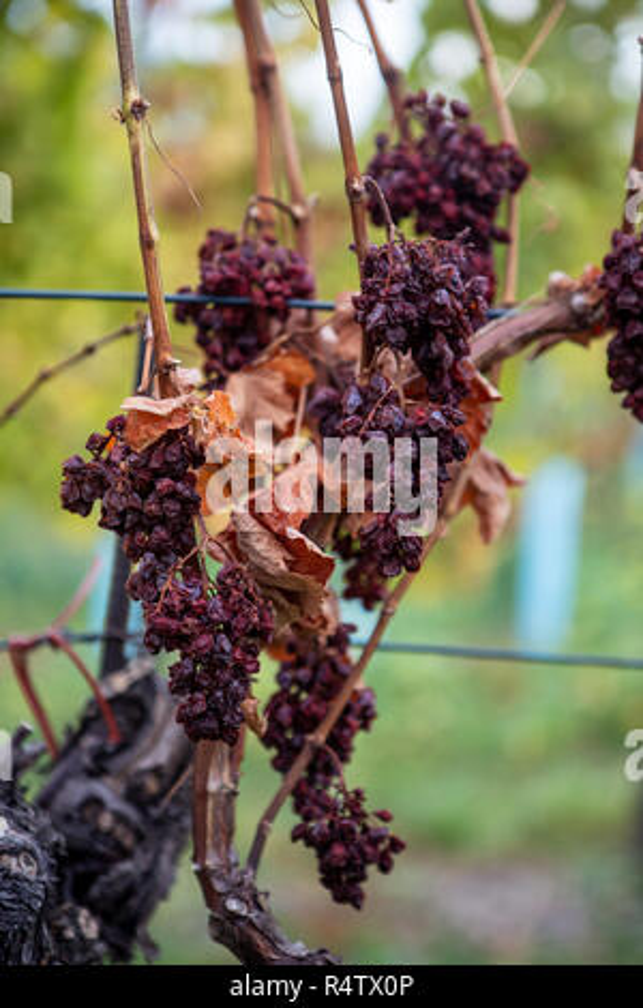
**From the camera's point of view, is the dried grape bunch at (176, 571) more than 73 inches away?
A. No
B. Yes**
A

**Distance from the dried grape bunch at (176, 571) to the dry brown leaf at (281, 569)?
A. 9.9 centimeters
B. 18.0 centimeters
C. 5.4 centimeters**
C

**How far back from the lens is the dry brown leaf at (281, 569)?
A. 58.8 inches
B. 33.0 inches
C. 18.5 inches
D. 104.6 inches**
B

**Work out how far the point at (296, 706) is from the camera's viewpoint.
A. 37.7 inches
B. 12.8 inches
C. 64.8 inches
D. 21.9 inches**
A

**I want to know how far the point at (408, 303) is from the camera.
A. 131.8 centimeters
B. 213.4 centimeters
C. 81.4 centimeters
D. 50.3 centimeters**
C

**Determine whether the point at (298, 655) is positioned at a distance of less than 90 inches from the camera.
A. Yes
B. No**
A

